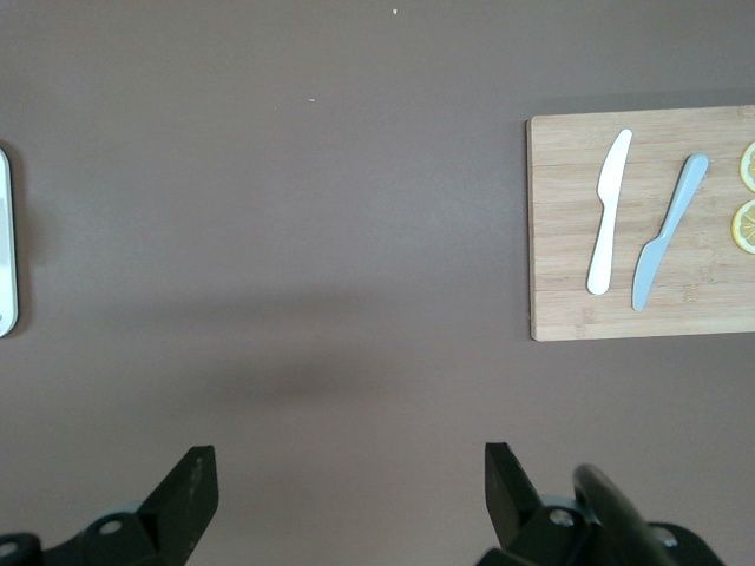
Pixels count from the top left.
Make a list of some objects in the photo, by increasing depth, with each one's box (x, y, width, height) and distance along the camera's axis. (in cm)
- light blue knife: [632, 153, 77, 158]; 47.4 cm
- white knife: [586, 129, 46, 166]; 47.5 cm
- wooden cutting board: [528, 105, 227, 236]; 48.7 cm
- white knife: [0, 150, 18, 187]; 49.9 cm

